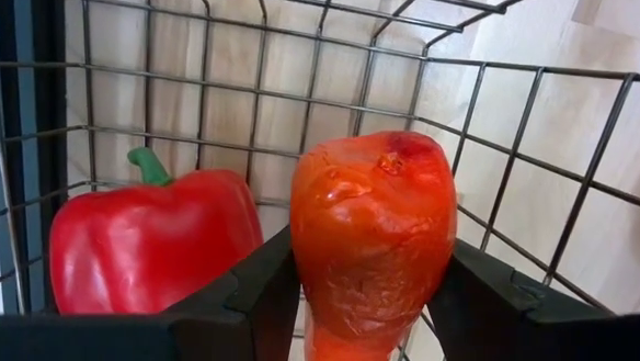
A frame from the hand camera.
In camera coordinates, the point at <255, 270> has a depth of 8 cm.
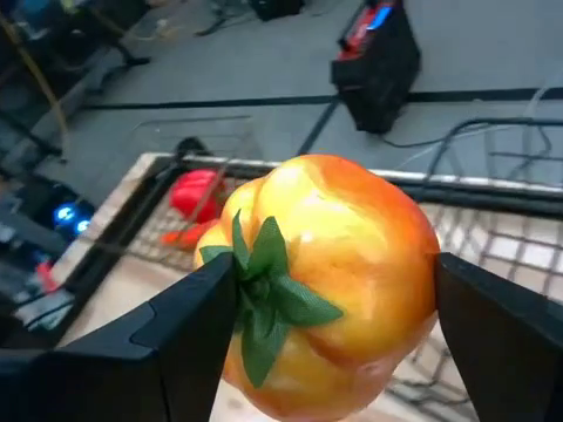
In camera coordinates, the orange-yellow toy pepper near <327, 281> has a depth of 9 cm.
